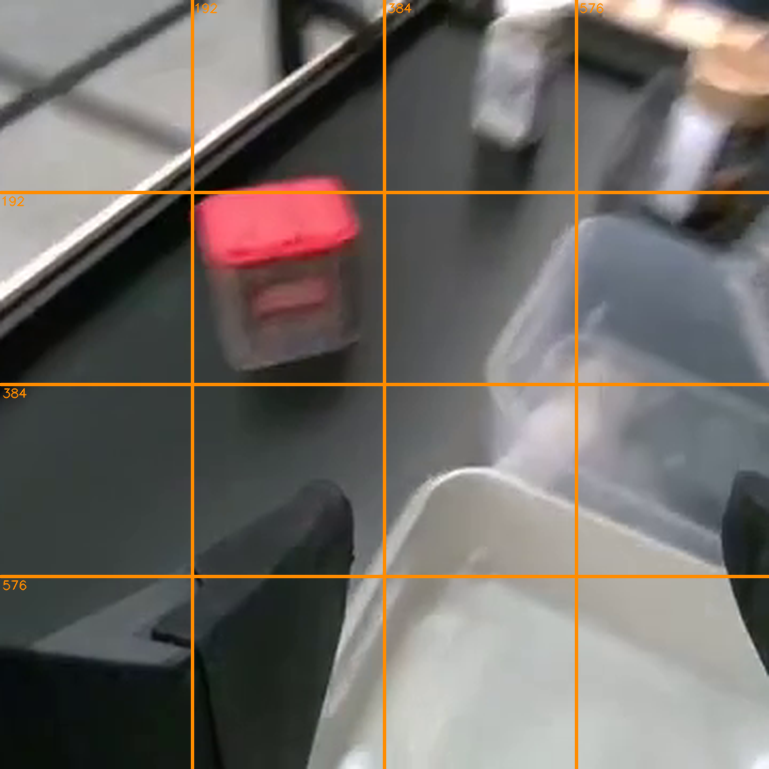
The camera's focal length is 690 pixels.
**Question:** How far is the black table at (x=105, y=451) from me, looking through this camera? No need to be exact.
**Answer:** It's roughly 13 inches from the lens.

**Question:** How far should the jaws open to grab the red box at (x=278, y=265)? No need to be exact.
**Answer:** I'd say 3 inches.

